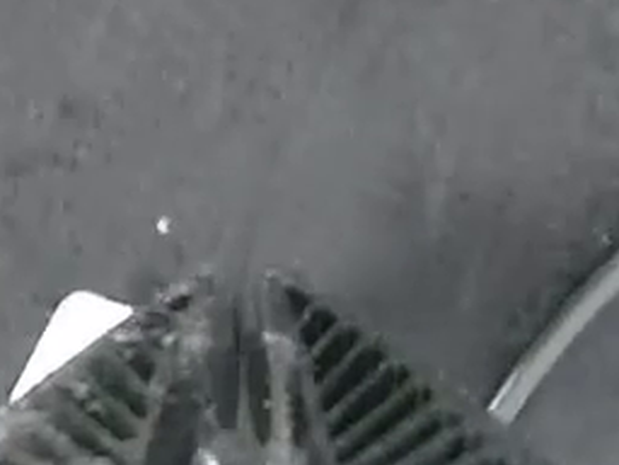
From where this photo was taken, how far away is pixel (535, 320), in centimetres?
It's about 15.8 cm away.
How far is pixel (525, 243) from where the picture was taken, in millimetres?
Pixel (525, 243) sits about 152 mm away.
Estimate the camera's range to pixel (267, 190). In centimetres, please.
The camera is 14.8 cm from pixel (267, 190).
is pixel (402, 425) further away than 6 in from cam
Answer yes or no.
no
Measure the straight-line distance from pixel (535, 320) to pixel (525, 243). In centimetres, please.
I get 1.3 cm.
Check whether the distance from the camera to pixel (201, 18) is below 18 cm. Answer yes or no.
yes
